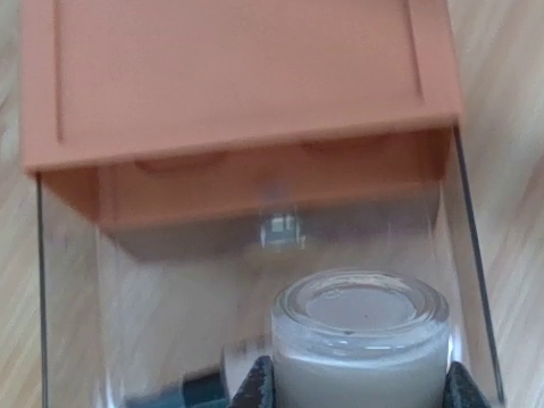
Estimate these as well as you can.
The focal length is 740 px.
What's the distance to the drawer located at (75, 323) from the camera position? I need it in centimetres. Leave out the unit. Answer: 41.2
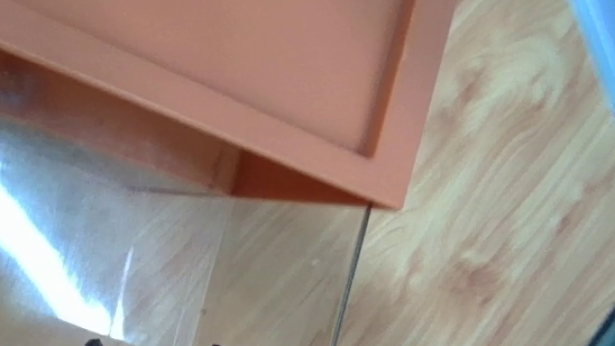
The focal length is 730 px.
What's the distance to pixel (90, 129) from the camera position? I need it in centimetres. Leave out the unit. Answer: 19.9
